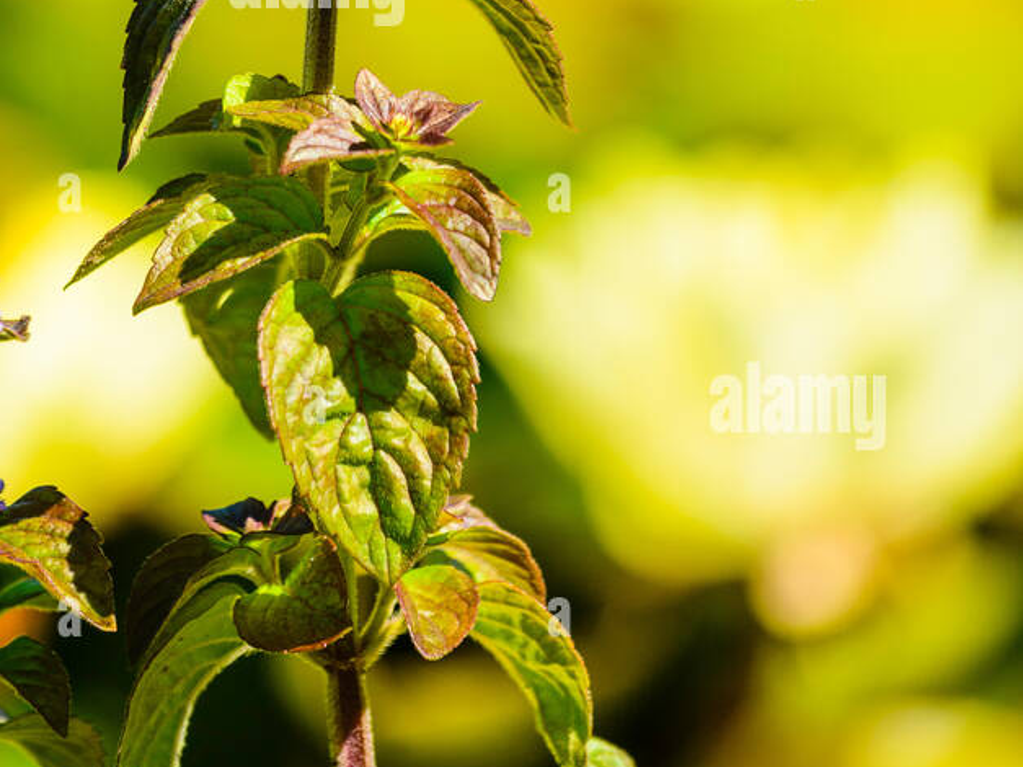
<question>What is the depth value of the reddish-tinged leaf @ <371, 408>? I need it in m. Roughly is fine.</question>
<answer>Somewhere near 0.38 metres.</answer>
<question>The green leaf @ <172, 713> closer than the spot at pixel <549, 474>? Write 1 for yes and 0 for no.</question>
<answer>1</answer>
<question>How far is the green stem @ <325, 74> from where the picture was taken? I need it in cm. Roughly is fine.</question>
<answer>41 centimetres from the camera.</answer>
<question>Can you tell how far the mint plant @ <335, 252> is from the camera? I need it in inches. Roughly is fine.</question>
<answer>It's 16 inches away.</answer>
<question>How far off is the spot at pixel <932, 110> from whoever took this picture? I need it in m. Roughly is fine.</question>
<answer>Depth: 0.55 metres.</answer>
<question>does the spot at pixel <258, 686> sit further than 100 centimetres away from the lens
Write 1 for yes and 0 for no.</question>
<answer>0</answer>
